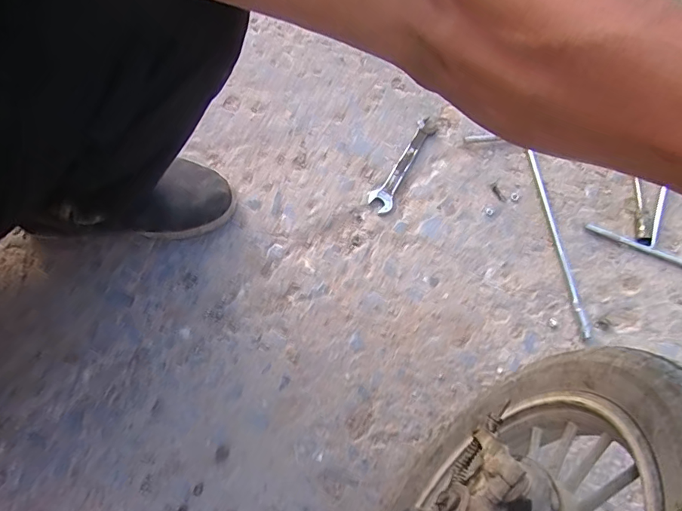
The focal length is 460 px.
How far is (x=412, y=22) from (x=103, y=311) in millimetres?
499

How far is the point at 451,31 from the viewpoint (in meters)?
0.23

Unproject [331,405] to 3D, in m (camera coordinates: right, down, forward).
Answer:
(-0.010, 0.177, 0.542)

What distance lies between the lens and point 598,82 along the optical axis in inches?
7.99

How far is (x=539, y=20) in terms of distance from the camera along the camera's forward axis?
0.674 ft

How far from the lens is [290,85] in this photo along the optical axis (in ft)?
2.16

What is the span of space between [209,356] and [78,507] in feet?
0.67

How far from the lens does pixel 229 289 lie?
0.58 metres

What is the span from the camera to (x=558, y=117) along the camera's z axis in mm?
225

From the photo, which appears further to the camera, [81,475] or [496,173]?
[496,173]

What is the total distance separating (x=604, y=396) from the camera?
0.33 m

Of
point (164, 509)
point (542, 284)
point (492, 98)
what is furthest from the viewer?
point (542, 284)

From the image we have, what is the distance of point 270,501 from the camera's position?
510 millimetres

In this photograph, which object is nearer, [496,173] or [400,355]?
[400,355]

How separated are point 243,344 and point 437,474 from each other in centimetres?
26.4

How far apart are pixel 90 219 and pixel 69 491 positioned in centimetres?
29.8

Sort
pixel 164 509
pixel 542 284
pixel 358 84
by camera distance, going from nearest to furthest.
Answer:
pixel 164 509 < pixel 542 284 < pixel 358 84

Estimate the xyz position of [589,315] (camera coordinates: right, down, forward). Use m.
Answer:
(0.317, 0.076, 0.567)

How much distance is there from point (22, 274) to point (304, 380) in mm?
371

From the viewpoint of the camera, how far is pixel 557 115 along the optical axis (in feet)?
0.74

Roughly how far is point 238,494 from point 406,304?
28.9 cm

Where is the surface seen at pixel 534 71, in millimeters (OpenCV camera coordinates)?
(95, -90, 219)

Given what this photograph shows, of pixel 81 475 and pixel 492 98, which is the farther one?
pixel 81 475
